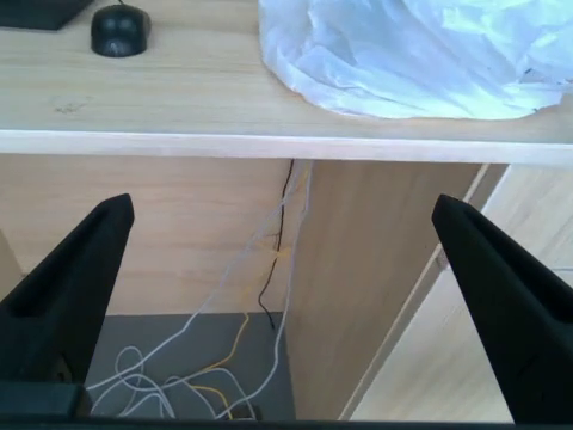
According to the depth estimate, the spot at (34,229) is 917 mm from the camera.
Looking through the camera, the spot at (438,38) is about 263 mm away.
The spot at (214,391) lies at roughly 1076 mm from the camera.
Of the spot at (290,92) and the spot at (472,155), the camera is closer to the spot at (472,155).
